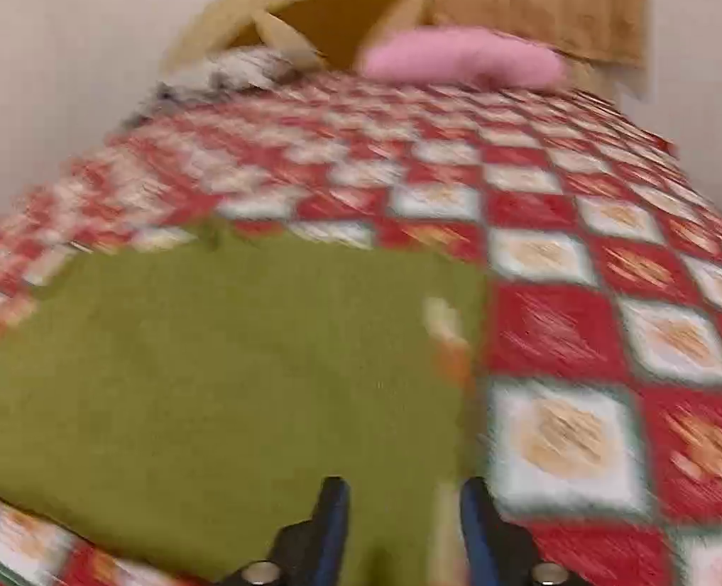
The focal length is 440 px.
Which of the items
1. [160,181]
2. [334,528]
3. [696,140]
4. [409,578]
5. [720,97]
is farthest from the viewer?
[696,140]

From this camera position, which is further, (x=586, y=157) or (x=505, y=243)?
(x=586, y=157)

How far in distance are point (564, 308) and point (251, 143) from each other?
0.627 m

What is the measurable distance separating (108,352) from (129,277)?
114mm

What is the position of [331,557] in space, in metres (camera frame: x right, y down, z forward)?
(-0.007, 0.056, 0.081)

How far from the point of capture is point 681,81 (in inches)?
49.07

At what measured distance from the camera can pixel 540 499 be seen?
168mm

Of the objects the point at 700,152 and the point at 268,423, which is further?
the point at 700,152

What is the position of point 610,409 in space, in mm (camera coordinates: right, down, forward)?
(137, 60, 206)

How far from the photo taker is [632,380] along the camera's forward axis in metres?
0.221

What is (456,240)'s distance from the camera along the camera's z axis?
1.214 feet

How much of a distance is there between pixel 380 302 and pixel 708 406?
22.3 centimetres

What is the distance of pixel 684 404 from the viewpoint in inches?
7.88

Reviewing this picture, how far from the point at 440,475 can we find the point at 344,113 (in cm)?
81.2

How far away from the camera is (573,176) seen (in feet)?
1.617

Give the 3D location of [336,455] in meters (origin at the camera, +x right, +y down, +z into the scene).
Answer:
(-0.012, 0.072, 0.186)

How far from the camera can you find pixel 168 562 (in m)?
0.150

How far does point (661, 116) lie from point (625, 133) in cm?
96.2

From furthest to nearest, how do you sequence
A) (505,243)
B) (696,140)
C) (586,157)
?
(696,140) → (586,157) → (505,243)

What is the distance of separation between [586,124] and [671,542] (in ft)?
2.716

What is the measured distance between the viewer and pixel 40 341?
0.291 m

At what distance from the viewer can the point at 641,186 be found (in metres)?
0.481
